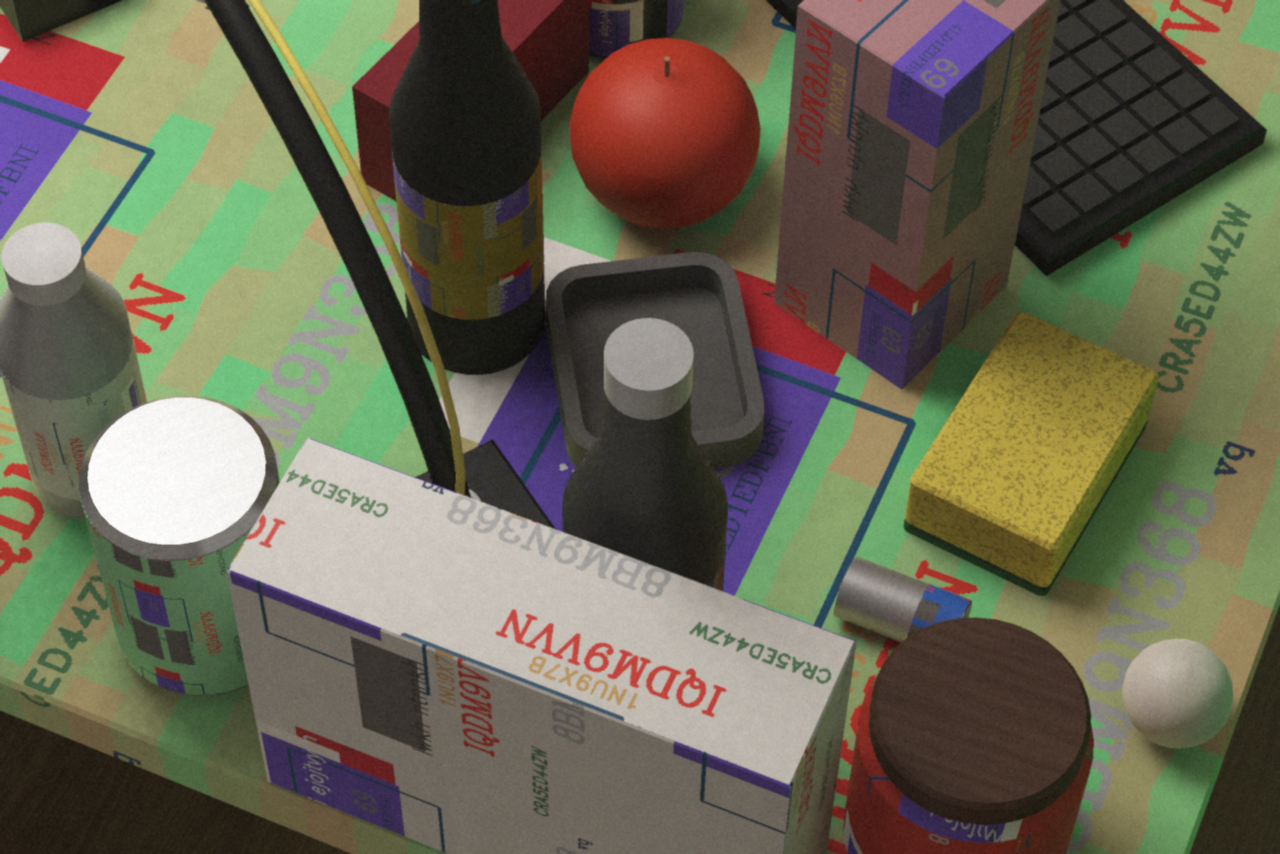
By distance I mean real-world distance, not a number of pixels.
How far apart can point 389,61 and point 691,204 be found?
0.478 feet

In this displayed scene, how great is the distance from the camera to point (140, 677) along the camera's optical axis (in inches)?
46.22

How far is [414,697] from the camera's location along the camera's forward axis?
103.6 cm

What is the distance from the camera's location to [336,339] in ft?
4.167

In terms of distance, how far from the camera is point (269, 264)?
1.293 metres

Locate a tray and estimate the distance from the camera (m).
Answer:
(678, 300), 1.281 m

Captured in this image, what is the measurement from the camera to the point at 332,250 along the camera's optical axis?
1.298 m

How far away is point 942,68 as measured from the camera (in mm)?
1110

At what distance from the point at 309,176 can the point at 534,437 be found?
0.649ft

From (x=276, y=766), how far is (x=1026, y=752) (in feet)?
0.957

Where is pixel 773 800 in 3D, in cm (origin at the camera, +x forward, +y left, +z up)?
(98.5, -4.5, -12.5)

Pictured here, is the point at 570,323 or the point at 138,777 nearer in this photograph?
the point at 570,323

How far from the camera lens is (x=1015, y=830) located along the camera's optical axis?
1.046 m

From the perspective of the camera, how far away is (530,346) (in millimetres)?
1263

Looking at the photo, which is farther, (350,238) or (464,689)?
(350,238)

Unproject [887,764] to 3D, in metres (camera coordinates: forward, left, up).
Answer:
(1.047, -0.088, -0.120)

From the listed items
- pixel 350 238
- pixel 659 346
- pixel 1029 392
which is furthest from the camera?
pixel 1029 392

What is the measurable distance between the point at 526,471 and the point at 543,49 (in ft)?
0.657
